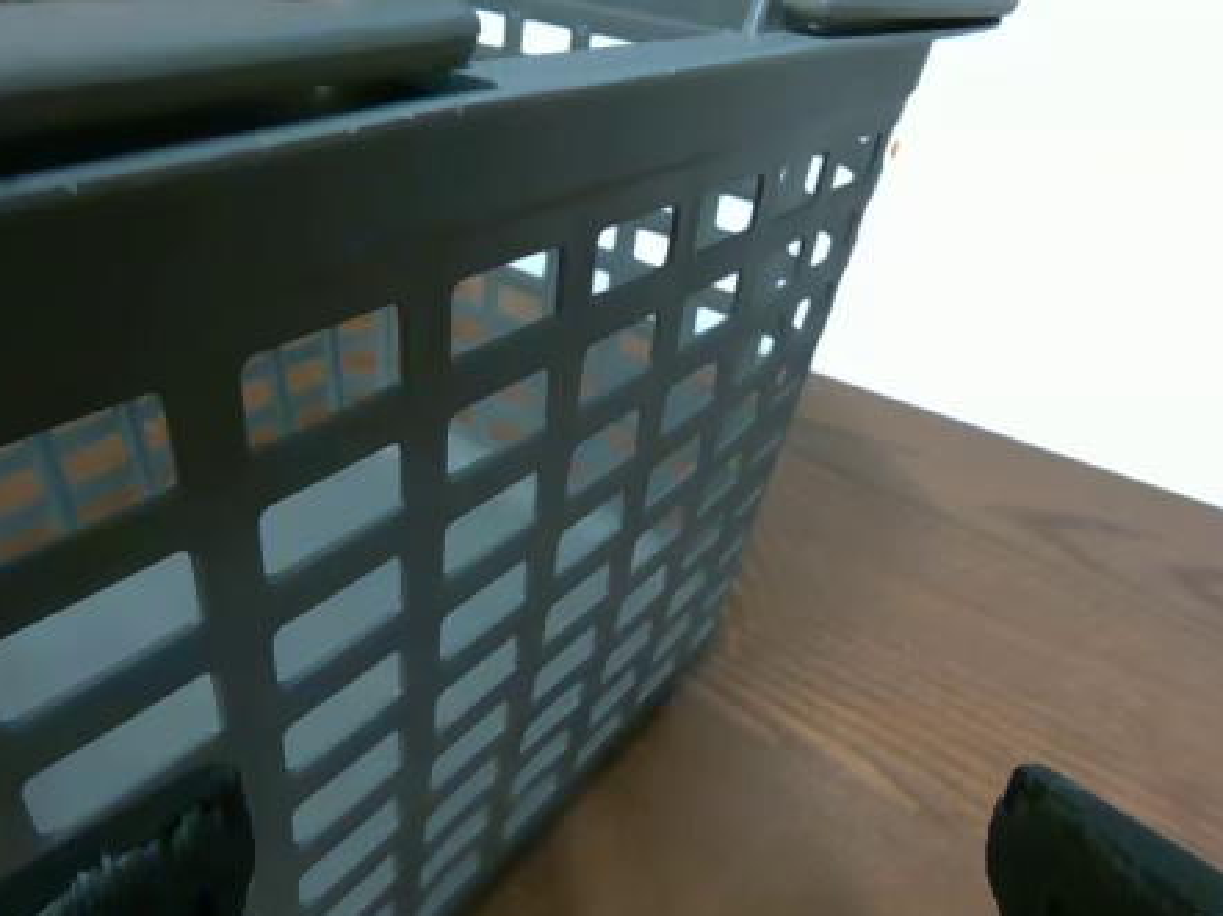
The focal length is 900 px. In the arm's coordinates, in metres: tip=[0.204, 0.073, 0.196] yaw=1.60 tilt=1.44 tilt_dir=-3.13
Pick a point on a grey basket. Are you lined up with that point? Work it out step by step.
Grey basket: pixel (413, 524)
Where the gripper would land, going straight down: below the image
Gap right in the image ≈ -0.031 m
Gap up in the image ≈ 0.062 m
Image right, in the arm's axes = (cos(yaw), sin(yaw)) = (cos(1.60), sin(1.60)) = (-0.029, 1.000)
Image up, in the arm's axes = (-sin(yaw), cos(yaw)) = (-1.000, -0.029)
Move = gap right · image right + gap up · image up = -0.031 · (-0.029, 1.000) + 0.062 · (-1.000, -0.029) = (-0.061, -0.033) m
Target = tip + move = (0.204, 0.073) + (-0.061, -0.033) = (0.143, 0.040) m
Length of the move = √((-0.061)² + (-0.033)²) = 0.069 m
Lined up (within 0.02 m)? 0.069 ≥ 0.02, so no
